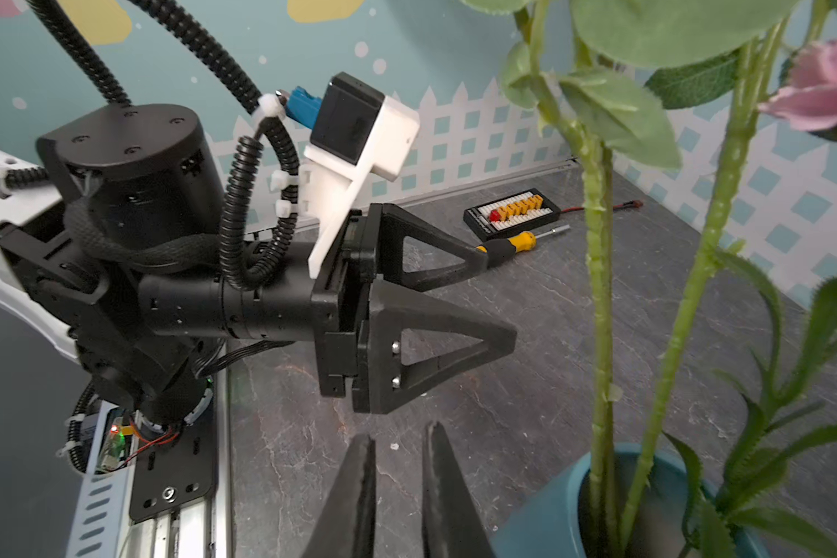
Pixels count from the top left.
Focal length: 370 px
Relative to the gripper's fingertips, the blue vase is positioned 0.063 m right, 0.091 m down and 0.028 m forward.
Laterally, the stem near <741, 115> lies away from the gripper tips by 0.103 m right.
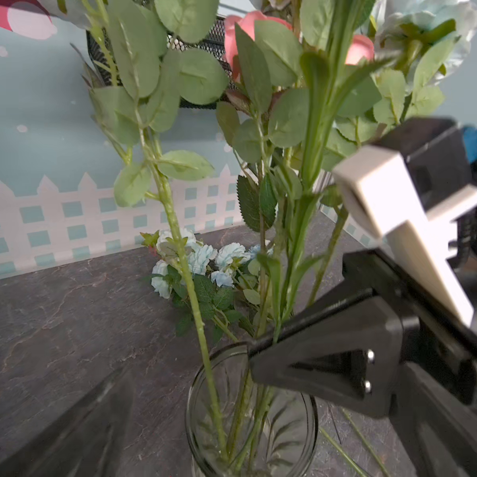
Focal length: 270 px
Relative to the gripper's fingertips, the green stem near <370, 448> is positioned 0.153 m right, 0.346 m down and 0.148 m forward.
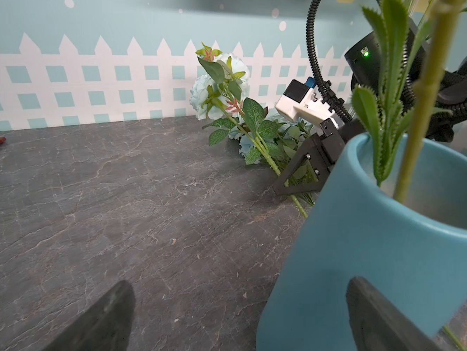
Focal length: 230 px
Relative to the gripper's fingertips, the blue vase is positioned 0.069 m right, 0.019 m up and 0.000 m back.
